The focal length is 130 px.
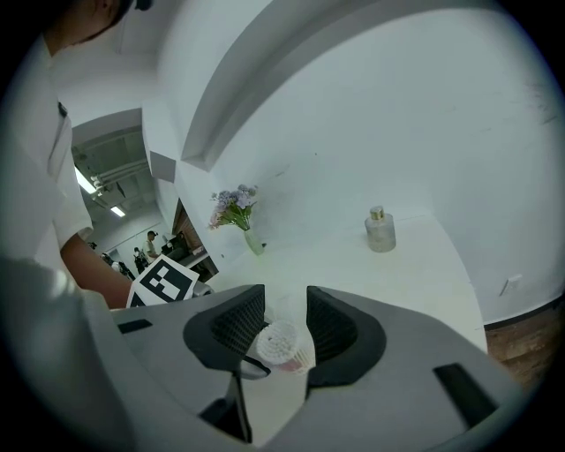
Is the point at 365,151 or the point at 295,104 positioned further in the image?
the point at 295,104

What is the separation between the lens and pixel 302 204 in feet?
1.770

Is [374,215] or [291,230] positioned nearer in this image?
[374,215]

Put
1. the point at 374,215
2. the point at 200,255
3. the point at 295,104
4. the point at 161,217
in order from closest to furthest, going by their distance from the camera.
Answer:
the point at 374,215
the point at 295,104
the point at 200,255
the point at 161,217

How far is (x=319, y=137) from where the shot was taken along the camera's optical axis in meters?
0.387

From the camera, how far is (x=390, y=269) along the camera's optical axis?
0.220 meters

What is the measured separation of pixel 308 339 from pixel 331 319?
0.550ft

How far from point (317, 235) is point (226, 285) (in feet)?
1.352

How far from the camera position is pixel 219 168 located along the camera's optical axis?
794 mm

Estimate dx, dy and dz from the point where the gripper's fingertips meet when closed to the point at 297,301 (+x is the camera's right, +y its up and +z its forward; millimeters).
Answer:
(40, -120, 164)

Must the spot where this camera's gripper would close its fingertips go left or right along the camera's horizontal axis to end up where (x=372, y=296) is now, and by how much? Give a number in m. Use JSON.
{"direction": "right", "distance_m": 0.165}

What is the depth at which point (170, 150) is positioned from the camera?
0.705m

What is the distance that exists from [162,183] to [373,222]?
9.081 feet

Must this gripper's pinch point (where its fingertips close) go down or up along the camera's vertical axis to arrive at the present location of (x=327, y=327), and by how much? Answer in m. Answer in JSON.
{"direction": "down", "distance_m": 0.018}

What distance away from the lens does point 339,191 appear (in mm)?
426

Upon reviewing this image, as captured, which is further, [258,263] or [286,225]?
[286,225]

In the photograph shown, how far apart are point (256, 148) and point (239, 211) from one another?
0.301 meters

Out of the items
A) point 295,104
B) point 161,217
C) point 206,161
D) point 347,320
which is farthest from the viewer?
point 161,217

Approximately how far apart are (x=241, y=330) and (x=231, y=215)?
1.670 ft

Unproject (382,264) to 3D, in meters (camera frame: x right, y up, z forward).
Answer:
(0.216, -0.089, 0.244)

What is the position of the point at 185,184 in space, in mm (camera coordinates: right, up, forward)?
(-668, 271, 782)

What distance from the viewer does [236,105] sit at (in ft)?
1.652

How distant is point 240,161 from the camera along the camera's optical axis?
65.3 cm

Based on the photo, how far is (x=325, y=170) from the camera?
42.6 centimetres

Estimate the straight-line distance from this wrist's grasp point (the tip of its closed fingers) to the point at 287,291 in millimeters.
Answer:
241

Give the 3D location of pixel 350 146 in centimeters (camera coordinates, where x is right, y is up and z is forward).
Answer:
(20.4, 23.3, 34.4)

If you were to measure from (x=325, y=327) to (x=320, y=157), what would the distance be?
1.505 feet
